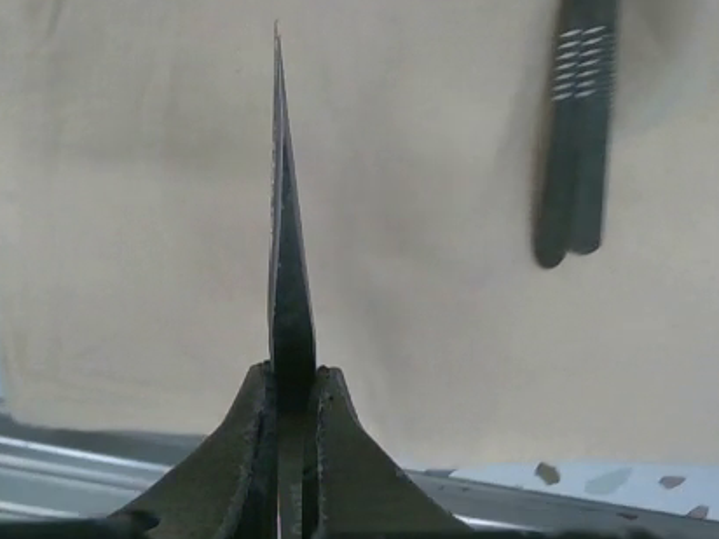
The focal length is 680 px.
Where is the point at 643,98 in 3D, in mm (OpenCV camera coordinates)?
(83, -50, 200)

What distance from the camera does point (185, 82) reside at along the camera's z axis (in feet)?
0.66

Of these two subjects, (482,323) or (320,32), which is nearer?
(320,32)

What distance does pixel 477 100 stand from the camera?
0.20m

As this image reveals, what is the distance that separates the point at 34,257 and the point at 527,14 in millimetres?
178

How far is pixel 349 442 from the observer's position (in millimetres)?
100

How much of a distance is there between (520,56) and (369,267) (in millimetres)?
82

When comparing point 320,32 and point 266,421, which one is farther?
point 320,32

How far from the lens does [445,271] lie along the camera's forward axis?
9.08 inches

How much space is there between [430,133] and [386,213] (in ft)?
0.10

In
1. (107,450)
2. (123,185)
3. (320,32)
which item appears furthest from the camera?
(107,450)

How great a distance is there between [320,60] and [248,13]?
2.4 centimetres

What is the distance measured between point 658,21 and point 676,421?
152 mm

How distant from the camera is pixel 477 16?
0.19 metres

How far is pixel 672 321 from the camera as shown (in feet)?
0.79

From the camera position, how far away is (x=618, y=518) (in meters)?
0.29

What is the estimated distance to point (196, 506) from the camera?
7.7 centimetres

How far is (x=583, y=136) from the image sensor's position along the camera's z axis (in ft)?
0.67

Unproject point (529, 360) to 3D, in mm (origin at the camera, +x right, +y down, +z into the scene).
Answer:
(62, 33, 249)

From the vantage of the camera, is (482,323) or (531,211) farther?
(482,323)

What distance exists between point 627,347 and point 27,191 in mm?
213

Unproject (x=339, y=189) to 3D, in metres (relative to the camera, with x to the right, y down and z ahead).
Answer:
(-0.006, -0.025, 0.216)

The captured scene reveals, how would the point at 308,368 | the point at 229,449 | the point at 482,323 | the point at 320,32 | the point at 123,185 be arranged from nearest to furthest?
the point at 229,449
the point at 308,368
the point at 320,32
the point at 123,185
the point at 482,323
